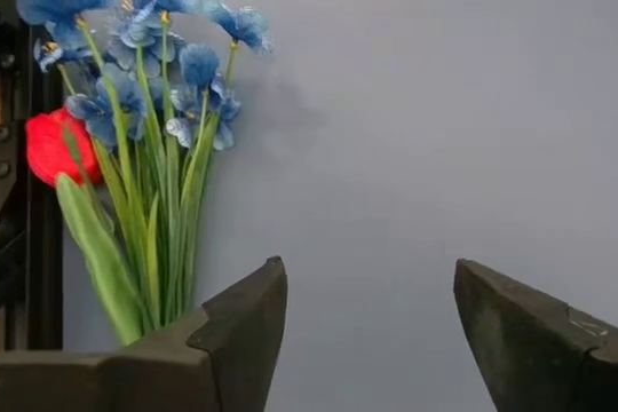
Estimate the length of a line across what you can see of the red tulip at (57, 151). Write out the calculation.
Actual size ≈ 3.1 cm
Edges: (28, 161), (90, 141)
Size in pixels = √((90 - 28)² + (161 - 141)²) = 65 px
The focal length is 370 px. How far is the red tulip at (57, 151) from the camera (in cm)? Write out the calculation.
Depth = focal length · actual size / size in pixels = 370 · 3.1 / 65 = 17.6 cm
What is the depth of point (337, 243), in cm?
18.4
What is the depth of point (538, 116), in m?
0.18
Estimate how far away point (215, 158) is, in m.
0.20
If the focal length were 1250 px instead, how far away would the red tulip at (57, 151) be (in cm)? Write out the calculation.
Depth = focal length · actual size / size in pixels = 1250 · 3.1 / 65 = 59.6 cm
